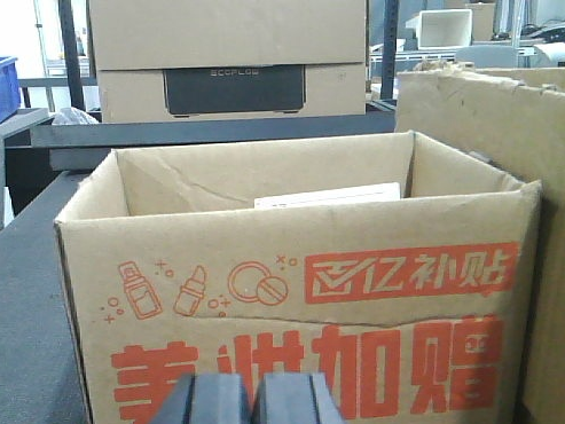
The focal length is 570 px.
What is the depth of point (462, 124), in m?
0.353
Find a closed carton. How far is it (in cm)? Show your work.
Location: (226, 56)
Edge pixels: (95, 61), (365, 61)
Size in pixels = 365 - 95 = 270 px
Physical size ~ 47.6 cm
Distance = focal length * physical size / size in pixels = 570 * 47.6 / 270 = 100.5 cm
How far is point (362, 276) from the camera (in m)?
0.257
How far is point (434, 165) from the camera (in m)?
0.372
